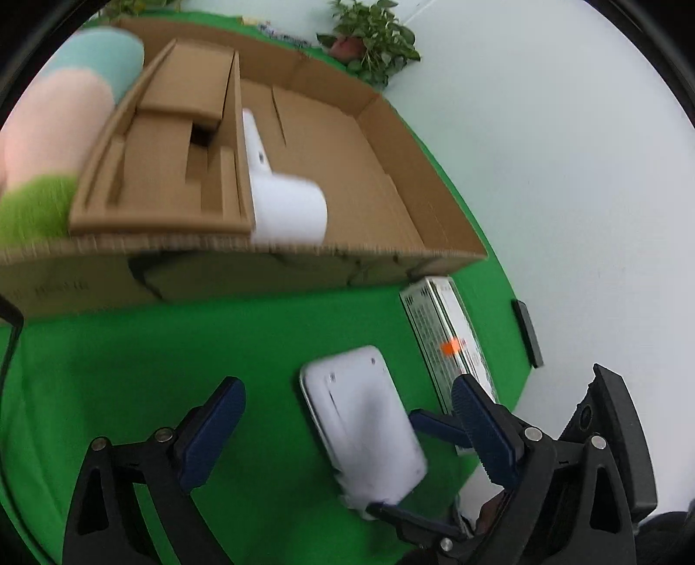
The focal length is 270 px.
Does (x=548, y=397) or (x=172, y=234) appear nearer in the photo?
(x=172, y=234)

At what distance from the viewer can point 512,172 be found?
23.01 inches

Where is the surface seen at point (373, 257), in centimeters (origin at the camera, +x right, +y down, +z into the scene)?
(1.5, -2.5, 15.6)

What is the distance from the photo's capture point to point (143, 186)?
10.2 cm

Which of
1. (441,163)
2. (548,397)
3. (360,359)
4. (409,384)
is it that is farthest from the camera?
(441,163)

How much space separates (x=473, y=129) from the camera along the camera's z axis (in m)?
0.636

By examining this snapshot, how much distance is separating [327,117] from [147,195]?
0.338 metres

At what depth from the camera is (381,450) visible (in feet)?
0.493

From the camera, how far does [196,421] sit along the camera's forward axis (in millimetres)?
70

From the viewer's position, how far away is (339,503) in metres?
0.133

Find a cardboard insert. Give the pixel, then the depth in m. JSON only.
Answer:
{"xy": [173, 173], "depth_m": 0.117}

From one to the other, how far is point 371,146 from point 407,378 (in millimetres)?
362

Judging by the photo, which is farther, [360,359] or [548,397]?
[548,397]

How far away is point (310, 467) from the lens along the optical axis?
0.445 feet

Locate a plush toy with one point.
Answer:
(57, 130)

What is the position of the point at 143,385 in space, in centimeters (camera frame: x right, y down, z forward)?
(-10.3, 4.3, 10.0)

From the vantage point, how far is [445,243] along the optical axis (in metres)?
0.314

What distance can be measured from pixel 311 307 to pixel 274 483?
119 millimetres

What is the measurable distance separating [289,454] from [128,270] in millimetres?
125
